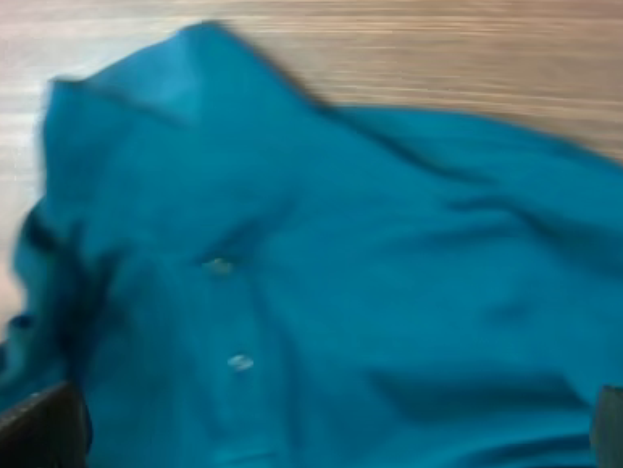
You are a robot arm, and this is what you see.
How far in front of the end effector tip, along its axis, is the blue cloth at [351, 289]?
18.9 cm

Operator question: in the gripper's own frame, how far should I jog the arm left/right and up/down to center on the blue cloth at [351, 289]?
0.2 cm left / 9.5 cm down

